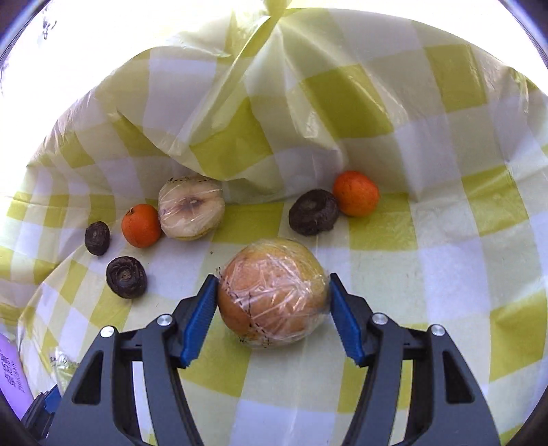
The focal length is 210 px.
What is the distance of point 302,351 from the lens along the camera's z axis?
0.12 metres

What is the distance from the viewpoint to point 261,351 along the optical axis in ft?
0.41

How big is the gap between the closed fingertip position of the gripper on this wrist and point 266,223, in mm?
79

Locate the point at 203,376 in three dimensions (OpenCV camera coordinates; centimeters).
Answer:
(-4.9, 10.5, 11.5)

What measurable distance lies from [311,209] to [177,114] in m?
0.12

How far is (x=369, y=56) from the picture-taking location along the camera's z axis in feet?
0.32

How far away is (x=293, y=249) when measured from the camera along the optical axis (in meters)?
0.11

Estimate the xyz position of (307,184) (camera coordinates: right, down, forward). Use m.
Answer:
(0.029, -0.035, 0.175)

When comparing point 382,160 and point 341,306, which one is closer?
point 341,306

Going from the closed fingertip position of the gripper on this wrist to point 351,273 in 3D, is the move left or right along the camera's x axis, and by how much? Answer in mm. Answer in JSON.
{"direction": "right", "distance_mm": 59}

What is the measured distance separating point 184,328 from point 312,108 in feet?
0.47

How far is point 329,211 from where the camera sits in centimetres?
16.3

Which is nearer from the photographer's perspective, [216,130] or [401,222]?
[216,130]

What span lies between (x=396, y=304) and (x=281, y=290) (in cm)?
9.6

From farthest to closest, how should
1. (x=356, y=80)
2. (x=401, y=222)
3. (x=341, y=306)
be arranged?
(x=401, y=222) > (x=356, y=80) > (x=341, y=306)

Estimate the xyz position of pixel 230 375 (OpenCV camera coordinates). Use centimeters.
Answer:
(-2.9, 10.1, 11.5)

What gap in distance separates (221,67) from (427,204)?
190 millimetres

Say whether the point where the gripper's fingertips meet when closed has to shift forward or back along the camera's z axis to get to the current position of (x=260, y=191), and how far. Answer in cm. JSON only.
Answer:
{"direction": "forward", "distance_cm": 5.4}

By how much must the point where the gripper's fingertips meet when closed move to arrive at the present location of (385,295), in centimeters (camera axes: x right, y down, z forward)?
(8.1, 1.5, 0.4)

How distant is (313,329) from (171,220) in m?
0.14

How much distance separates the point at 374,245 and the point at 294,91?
0.13 metres

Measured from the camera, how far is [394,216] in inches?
6.79

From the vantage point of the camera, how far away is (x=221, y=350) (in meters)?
0.13

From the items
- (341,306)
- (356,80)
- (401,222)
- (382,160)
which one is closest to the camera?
(341,306)

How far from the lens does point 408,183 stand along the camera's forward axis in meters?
0.14

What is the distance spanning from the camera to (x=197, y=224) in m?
0.18

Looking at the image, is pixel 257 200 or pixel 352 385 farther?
pixel 257 200
